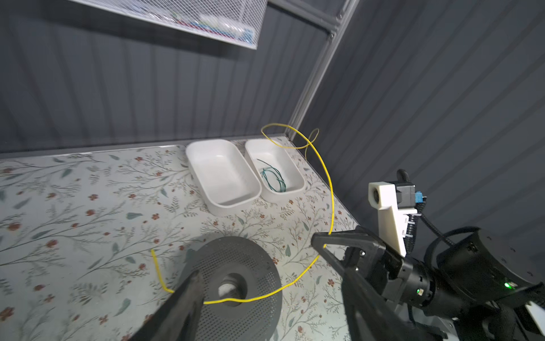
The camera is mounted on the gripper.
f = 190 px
Compare the depth of the spool at (250,266) and the surface at (453,214); which is closer to the camera?
[A] the spool at (250,266) [B] the surface at (453,214)
[A] the spool at (250,266)
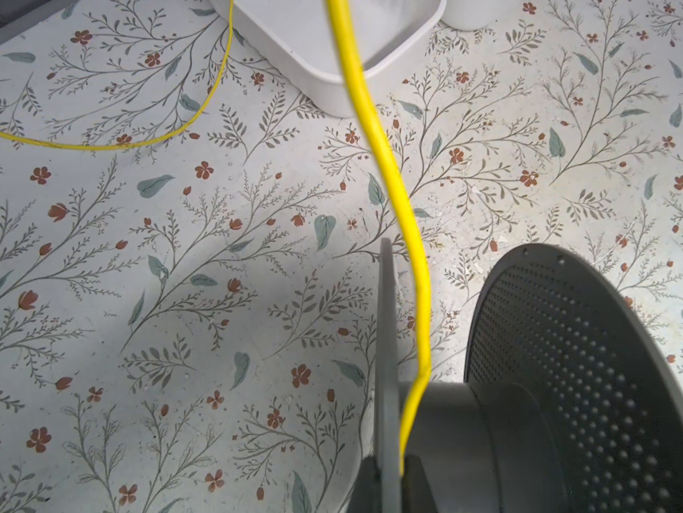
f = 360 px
Compare the depth of the floral table at (99,284) and the white bin at (298,24); which is closer to the camera?
[A] the white bin [B] the floral table
[B] the floral table
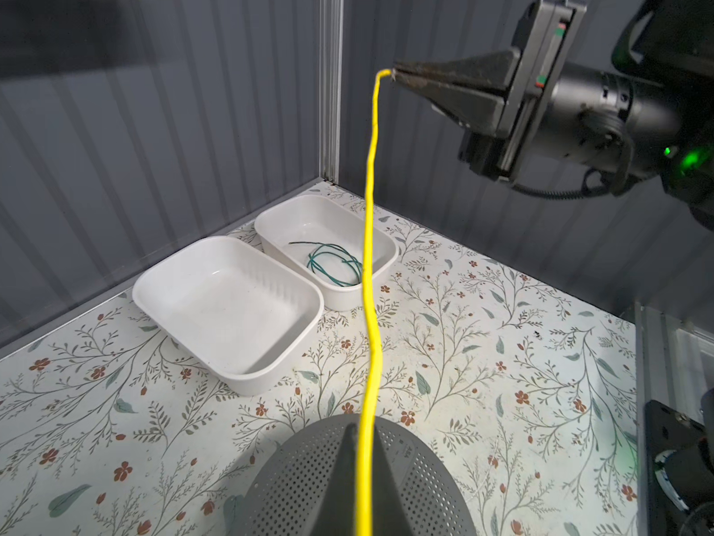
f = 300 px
Compare the depth of the surface at (62,230) and the surface at (406,499); which is closer to the camera?
[A] the surface at (62,230) [B] the surface at (406,499)
[B] the surface at (406,499)
